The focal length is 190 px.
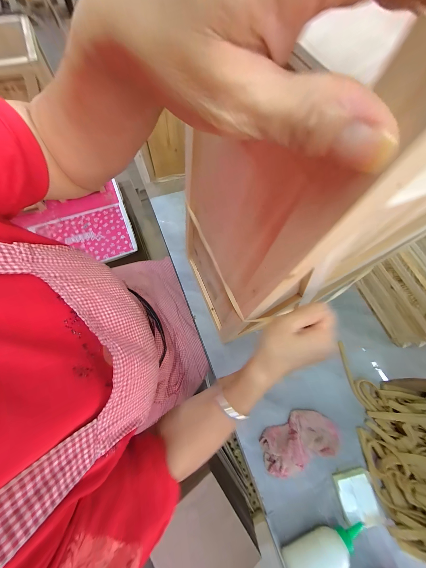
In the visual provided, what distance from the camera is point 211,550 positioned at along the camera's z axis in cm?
45.2

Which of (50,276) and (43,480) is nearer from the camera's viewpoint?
(43,480)

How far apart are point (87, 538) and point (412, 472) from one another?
0.525 meters

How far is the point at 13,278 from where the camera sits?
0.166m

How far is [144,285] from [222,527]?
0.648 m

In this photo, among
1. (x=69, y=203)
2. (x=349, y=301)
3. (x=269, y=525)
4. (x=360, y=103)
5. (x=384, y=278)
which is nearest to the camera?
(x=360, y=103)

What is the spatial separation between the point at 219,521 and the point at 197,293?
0.585 metres

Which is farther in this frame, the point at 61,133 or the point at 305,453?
the point at 305,453

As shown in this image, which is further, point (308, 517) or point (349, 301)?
point (349, 301)

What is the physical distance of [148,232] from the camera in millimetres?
1406

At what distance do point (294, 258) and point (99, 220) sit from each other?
963mm

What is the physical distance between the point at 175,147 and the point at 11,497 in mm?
666

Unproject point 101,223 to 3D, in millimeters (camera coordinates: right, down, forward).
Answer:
(-502, -267, 853)

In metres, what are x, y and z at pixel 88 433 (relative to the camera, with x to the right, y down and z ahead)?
(-0.107, 0.129, 0.162)

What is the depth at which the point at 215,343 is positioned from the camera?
451 millimetres

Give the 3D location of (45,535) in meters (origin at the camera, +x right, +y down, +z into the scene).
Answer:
(-0.109, 0.163, 0.122)

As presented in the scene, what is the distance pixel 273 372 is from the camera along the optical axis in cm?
22.1

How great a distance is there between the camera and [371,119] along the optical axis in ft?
0.202

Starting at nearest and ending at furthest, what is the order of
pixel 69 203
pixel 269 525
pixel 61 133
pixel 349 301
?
pixel 61 133 < pixel 269 525 < pixel 349 301 < pixel 69 203

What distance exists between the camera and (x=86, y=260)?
0.833 feet

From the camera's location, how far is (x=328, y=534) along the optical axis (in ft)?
1.077

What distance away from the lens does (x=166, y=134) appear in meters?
0.498

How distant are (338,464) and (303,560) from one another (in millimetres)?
154
